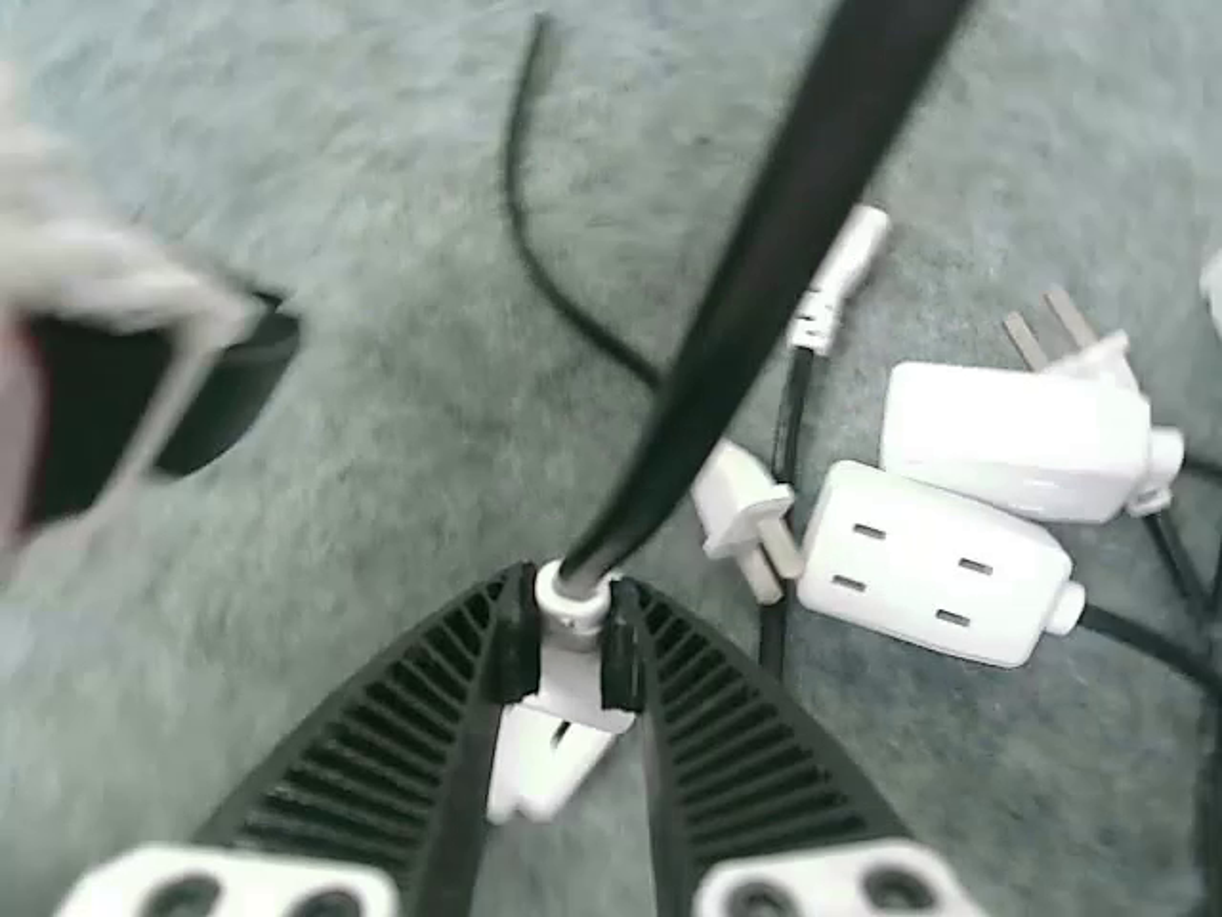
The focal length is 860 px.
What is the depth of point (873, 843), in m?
0.080
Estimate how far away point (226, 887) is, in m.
0.071
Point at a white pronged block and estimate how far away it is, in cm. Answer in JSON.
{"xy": [1022, 440], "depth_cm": 18.1}
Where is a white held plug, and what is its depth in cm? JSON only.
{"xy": [550, 734], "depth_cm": 19.0}
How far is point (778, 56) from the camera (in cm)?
23.7
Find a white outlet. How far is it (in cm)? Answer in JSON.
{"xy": [936, 562], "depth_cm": 18.0}
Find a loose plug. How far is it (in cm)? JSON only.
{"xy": [736, 501], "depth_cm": 19.3}
